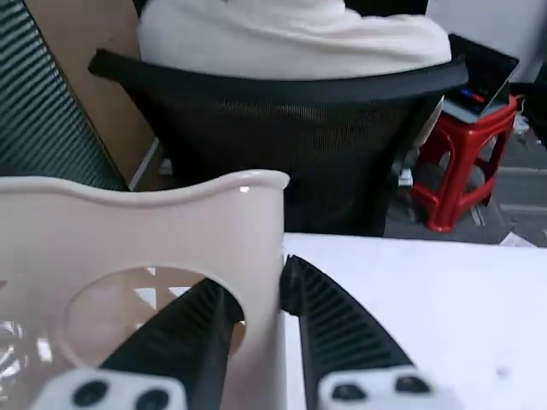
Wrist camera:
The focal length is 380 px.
- camera-to-surface at (408,389) distance: 3.0 inches
- the surface at (419,257) or the red stool located at (470,153) in front: the surface at (419,257)
- the surface at (412,66) range from camera: 18.2 inches
- far object the surface at (427,89) vs the surface at (448,123): the surface at (448,123)
- estimated depth of the surface at (515,281): 17.4 inches
- sensor-to-surface at (326,92) distance: 16.9 inches
- 3D distance between the surface at (408,389) and the red stool located at (470,153): 45.1 inches
